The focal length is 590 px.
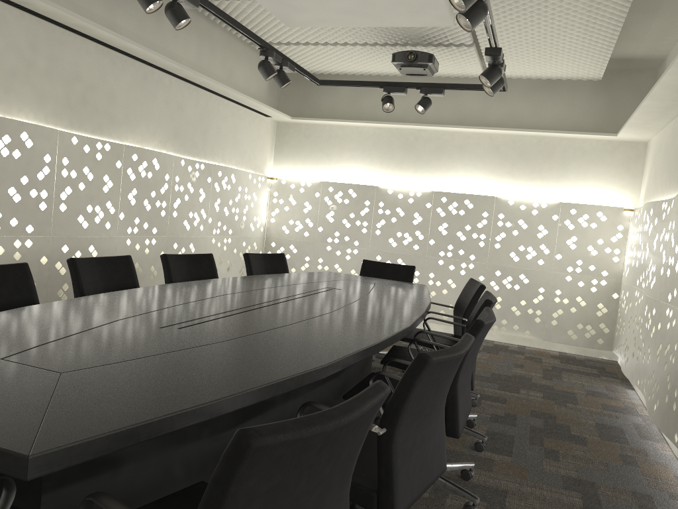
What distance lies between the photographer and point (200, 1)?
2965 mm

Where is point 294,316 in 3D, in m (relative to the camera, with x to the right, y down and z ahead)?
(-0.18, 0.25, 2.34)

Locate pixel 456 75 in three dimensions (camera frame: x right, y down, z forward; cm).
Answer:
(111, -168, 553)

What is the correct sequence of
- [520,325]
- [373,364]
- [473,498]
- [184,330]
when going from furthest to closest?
[520,325] → [373,364] → [473,498] → [184,330]

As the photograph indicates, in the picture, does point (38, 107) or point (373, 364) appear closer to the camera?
point (38, 107)

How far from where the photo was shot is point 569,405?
3834mm

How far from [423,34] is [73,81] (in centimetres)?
248

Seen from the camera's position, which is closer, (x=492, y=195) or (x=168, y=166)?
(x=168, y=166)

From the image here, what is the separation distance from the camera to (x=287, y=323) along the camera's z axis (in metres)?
2.19

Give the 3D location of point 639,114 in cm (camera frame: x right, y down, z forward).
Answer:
(216, -101, 423)

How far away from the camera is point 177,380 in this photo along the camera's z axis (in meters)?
1.36

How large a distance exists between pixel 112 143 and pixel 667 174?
395 centimetres

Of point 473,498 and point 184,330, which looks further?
point 473,498

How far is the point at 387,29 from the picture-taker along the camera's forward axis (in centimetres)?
441

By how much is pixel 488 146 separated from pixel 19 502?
5.22 meters

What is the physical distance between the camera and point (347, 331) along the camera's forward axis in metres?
2.16

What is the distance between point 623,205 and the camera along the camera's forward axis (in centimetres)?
540

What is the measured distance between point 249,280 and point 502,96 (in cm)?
362

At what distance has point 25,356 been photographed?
142cm

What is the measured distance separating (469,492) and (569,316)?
3.62 metres

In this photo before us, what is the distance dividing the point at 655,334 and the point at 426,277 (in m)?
2.49

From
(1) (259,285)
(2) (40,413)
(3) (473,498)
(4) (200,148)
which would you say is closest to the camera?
(2) (40,413)

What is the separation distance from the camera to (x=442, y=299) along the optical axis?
229 inches
